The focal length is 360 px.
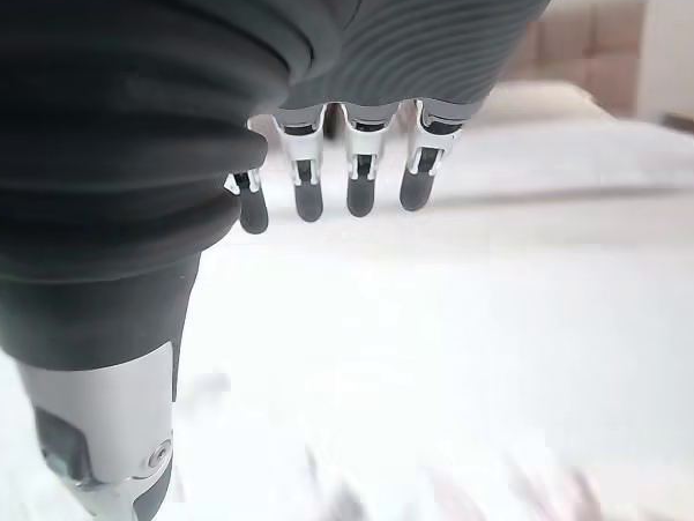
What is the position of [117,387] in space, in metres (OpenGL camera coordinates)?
(-0.043, -0.024, -0.064)

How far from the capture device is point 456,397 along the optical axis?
1.136 feet

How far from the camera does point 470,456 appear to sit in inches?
11.51

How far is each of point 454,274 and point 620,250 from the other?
0.779 ft

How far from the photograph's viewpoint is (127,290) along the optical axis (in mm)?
59

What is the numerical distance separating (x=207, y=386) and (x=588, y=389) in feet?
1.271

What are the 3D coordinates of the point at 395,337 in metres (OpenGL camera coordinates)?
(0.059, -0.094, -0.440)

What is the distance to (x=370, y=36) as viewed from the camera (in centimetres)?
8.0

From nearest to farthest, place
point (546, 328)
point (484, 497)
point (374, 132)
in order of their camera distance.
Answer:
point (374, 132), point (484, 497), point (546, 328)

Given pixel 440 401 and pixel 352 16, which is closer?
pixel 352 16

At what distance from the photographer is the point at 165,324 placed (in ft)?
0.227

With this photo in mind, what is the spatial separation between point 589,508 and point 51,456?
31.9cm

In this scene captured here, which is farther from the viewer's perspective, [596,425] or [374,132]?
[596,425]

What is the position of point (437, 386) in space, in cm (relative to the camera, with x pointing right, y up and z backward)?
(9.0, -12.5, -36.2)

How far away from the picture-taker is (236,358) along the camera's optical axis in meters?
0.448

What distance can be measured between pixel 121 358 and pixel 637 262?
629mm

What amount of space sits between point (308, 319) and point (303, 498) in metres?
0.251

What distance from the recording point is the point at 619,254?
1.796ft

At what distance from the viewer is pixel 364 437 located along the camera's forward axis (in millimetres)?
321

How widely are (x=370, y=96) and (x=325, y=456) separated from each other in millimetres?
299

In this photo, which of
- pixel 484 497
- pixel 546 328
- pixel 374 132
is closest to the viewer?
pixel 374 132

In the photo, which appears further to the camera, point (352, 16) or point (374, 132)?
point (374, 132)

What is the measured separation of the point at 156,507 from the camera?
0.085 m
